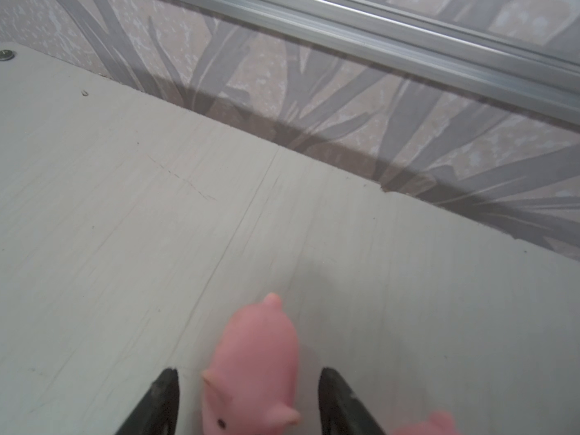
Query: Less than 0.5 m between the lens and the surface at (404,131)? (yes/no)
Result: Yes.
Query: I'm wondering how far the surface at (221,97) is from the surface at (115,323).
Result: ~311 mm
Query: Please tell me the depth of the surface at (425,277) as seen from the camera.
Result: Depth: 154 mm.
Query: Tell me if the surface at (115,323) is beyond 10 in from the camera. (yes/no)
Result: No.
